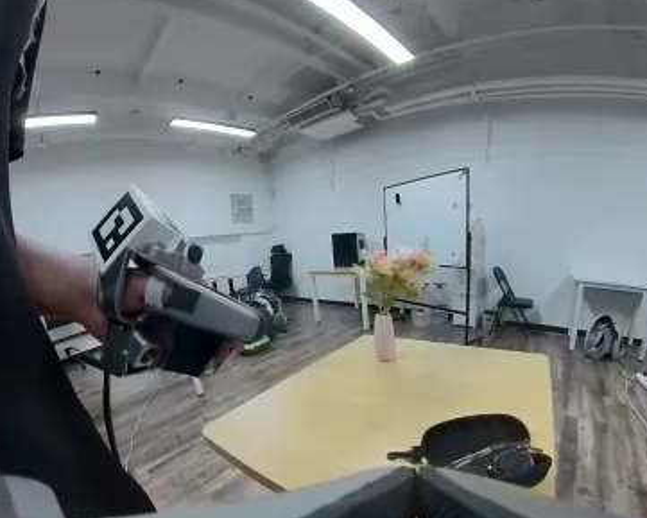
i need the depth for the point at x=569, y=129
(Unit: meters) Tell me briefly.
Estimated at 2.34 meters.
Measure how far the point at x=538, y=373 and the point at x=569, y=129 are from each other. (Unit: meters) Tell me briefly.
Looks like 3.51 meters.
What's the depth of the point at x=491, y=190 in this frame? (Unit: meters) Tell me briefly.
Roughly 3.06 meters from the viewpoint.
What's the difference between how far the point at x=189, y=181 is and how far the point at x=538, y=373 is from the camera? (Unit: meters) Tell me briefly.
By about 4.91 meters.
